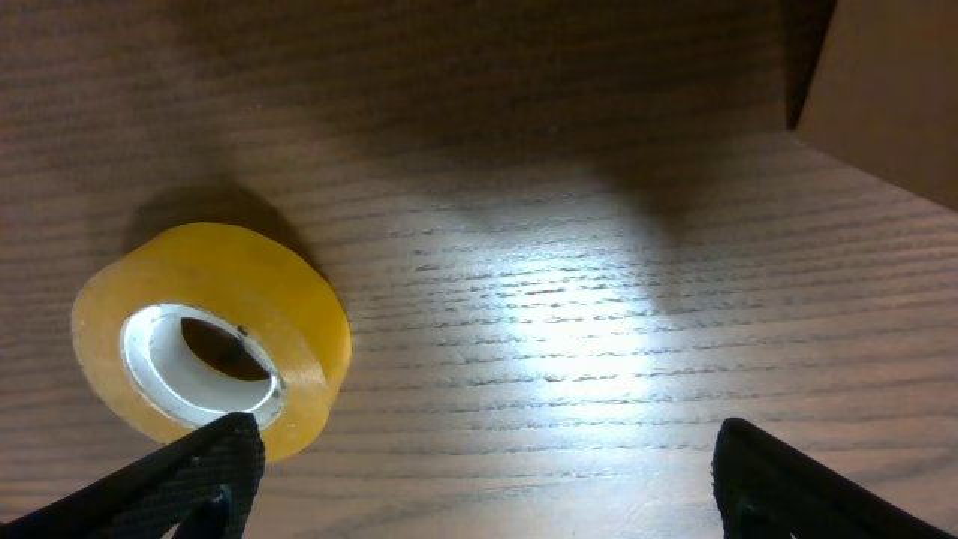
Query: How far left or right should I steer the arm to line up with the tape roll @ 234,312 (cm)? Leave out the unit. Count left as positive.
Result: +4.8
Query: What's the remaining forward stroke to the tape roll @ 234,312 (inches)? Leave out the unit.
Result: 0.4
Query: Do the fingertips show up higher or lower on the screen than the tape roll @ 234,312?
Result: lower
